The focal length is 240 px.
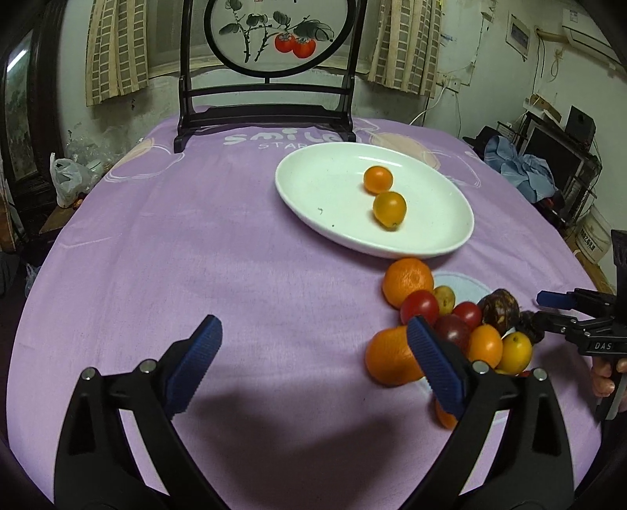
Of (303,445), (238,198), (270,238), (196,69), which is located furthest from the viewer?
(196,69)

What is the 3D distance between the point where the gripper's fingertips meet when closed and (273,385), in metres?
0.059

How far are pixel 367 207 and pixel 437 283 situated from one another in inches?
4.86

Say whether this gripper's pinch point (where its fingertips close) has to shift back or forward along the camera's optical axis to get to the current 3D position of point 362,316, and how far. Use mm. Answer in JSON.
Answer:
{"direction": "forward", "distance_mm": 54}

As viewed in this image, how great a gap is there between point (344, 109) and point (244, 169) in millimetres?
273

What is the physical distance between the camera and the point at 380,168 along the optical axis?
0.294 m

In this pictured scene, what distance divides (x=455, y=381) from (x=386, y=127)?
61.5 centimetres

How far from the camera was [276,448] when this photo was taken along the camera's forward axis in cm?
10.6

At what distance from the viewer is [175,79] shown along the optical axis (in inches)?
28.94

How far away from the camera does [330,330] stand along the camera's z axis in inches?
6.80

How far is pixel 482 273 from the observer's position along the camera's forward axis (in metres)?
0.232

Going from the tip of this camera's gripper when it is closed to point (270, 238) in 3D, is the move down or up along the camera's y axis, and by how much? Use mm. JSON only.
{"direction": "up", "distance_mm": 45}

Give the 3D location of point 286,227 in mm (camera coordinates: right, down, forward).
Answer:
(-28, -22, 246)

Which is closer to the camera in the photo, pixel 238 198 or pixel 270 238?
pixel 270 238

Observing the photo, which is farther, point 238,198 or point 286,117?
point 286,117

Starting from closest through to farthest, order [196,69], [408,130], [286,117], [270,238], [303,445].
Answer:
[303,445], [270,238], [286,117], [408,130], [196,69]

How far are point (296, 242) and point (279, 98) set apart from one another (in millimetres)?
970

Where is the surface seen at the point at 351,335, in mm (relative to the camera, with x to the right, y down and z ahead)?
(29, 64, 171)

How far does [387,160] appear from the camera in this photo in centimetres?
36.3

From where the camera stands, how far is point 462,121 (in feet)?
3.546

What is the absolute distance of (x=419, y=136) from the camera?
52.9 centimetres

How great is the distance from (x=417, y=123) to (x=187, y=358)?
1.349 meters

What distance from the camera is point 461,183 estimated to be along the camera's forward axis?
1.275 feet

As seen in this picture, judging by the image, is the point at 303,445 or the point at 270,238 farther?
the point at 270,238

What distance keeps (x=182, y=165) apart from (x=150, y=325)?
26.5 cm

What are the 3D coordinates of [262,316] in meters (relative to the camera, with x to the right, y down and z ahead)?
(-0.038, 0.050, 0.172)

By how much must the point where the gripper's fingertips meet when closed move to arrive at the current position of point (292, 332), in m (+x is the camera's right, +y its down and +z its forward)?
(-0.015, 0.025, 0.036)
